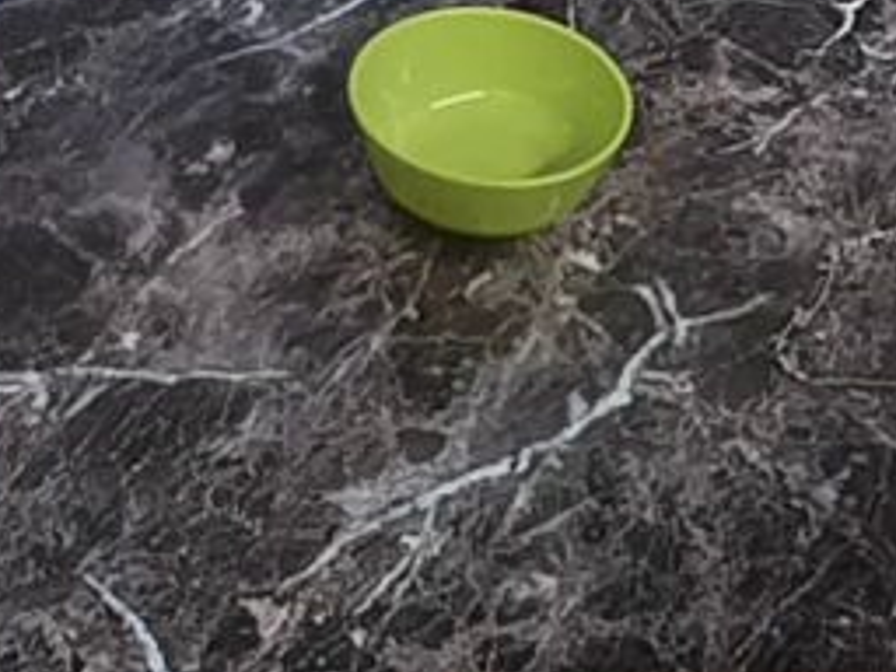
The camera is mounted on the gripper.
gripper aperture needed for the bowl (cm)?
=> roughly 11.0 cm
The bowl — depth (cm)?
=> roughly 52.3 cm
